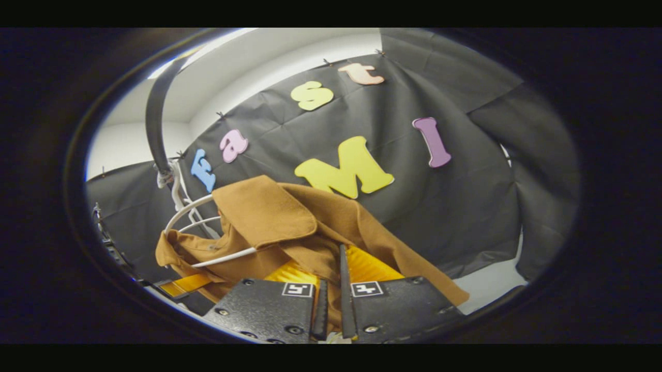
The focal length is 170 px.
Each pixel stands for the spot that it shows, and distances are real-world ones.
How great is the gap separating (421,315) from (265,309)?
0.226ft

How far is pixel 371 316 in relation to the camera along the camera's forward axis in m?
0.05

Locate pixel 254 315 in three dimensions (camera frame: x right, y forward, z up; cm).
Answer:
(-3.2, 5.2, -5.6)

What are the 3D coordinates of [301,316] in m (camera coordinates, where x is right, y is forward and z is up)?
(-0.011, 0.055, -0.055)

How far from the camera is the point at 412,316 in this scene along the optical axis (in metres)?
0.05

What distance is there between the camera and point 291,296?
0.230 ft

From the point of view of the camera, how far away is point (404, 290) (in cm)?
6.9

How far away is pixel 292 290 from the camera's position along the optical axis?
75mm

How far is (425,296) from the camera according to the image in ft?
0.20

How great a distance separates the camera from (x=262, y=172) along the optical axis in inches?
37.10

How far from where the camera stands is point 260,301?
63mm

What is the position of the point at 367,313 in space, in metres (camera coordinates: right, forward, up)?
(0.017, 0.056, -0.054)

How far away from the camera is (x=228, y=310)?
2.03 inches
